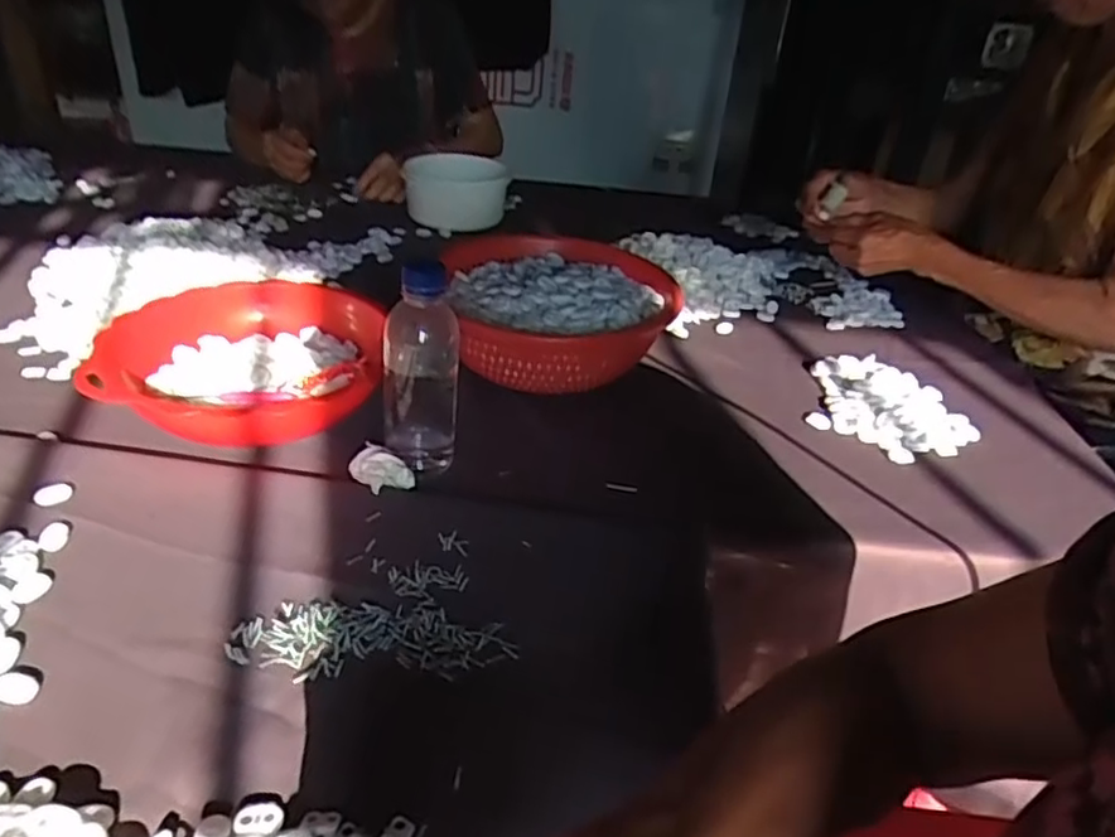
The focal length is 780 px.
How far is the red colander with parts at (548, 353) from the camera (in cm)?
79.8
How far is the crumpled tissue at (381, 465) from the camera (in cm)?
61.2
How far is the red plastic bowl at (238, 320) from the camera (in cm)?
69.2
